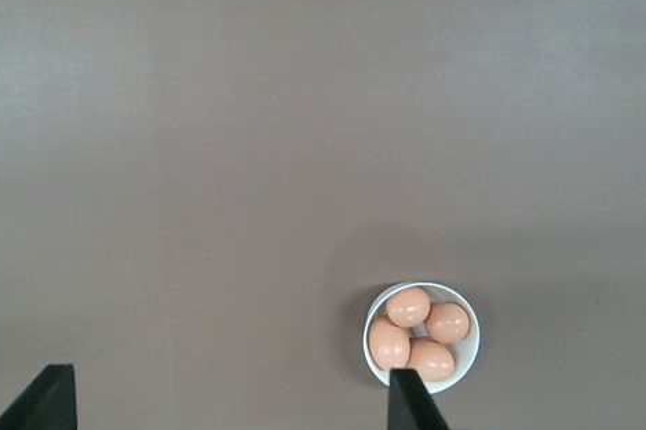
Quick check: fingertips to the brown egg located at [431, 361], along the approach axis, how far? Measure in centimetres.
33.9
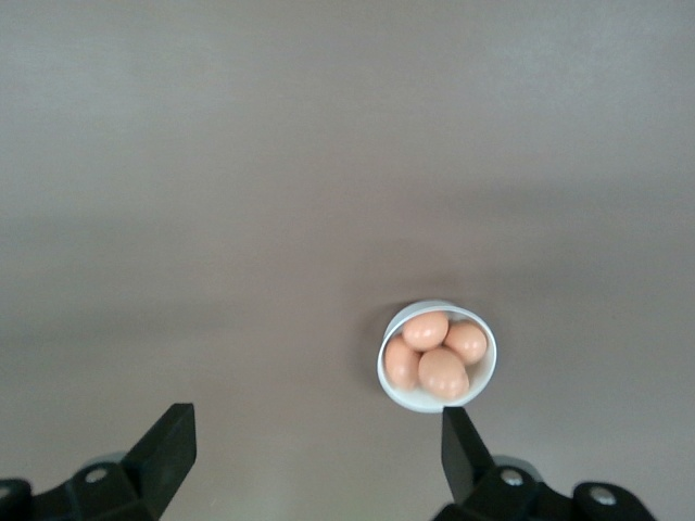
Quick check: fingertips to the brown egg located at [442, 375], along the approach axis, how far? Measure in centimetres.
21.7
